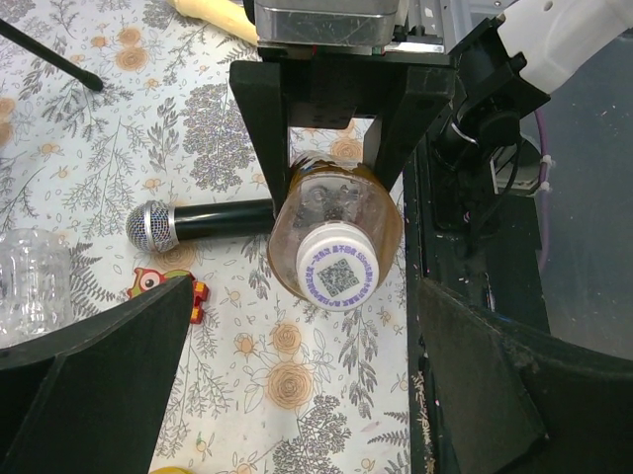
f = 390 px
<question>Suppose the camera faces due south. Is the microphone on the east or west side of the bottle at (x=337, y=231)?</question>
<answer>East</answer>
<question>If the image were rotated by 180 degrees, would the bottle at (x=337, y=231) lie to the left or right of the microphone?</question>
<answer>Left</answer>
